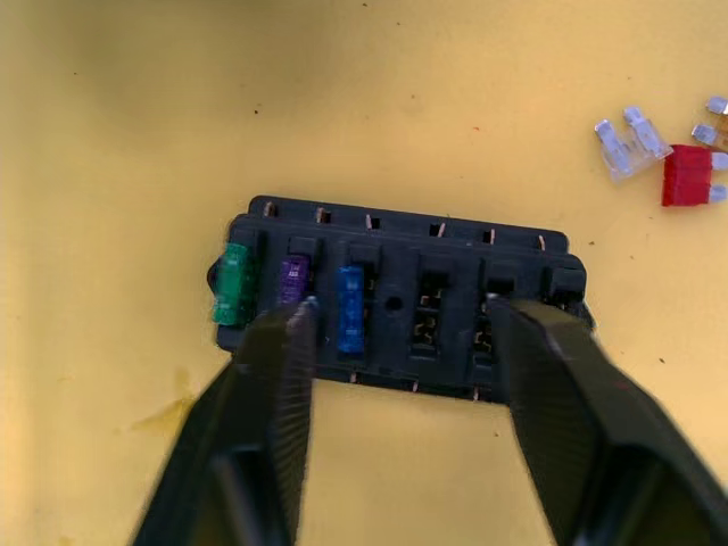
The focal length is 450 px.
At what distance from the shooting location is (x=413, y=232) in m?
0.125

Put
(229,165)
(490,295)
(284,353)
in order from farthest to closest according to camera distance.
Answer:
(229,165) > (490,295) > (284,353)

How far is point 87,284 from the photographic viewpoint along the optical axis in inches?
5.73

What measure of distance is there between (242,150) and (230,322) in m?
0.060

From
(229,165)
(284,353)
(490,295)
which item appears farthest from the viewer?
(229,165)

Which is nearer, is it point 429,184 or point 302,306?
point 302,306

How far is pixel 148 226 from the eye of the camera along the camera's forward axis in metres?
0.145

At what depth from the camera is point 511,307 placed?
0.303 feet

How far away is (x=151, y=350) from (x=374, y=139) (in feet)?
0.333

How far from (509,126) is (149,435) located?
0.518ft

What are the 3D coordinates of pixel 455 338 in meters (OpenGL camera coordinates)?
(0.024, -0.018, -0.118)

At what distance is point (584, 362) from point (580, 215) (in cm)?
9.5

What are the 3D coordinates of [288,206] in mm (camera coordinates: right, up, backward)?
(-23, 19, -131)

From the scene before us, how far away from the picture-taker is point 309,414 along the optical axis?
0.082 metres

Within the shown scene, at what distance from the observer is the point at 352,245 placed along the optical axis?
119mm

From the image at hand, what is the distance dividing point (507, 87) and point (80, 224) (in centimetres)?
14.8

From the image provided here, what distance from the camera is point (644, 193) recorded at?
0.149 m

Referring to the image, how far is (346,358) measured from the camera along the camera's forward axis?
122 mm

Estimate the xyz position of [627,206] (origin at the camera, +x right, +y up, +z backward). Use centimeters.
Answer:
(8.8, 2.2, -14.9)

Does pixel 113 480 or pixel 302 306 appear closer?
pixel 302 306

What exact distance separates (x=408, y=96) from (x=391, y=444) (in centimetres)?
11.1

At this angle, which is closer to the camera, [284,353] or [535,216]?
[284,353]

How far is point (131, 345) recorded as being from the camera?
0.147 metres
